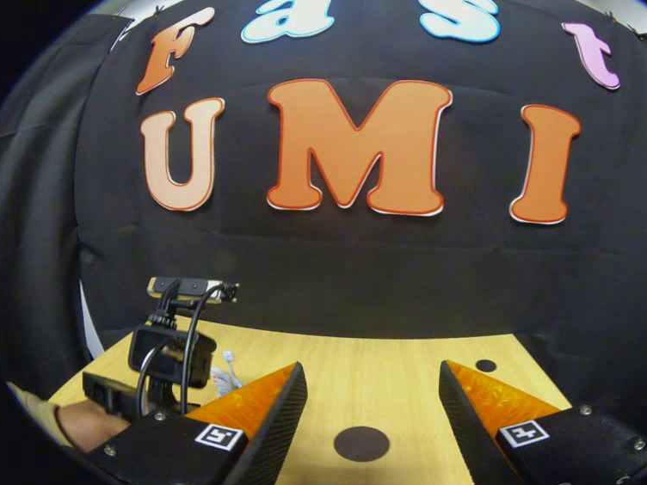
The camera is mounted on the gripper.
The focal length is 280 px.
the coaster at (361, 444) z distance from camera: 34.0 cm
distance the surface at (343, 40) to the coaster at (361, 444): 88.1 cm
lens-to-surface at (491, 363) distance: 51.0 cm
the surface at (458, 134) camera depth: 46.4 cm
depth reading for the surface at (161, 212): 68.5 cm
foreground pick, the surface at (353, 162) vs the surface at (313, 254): the surface at (353, 162)
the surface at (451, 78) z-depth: 42.4 cm
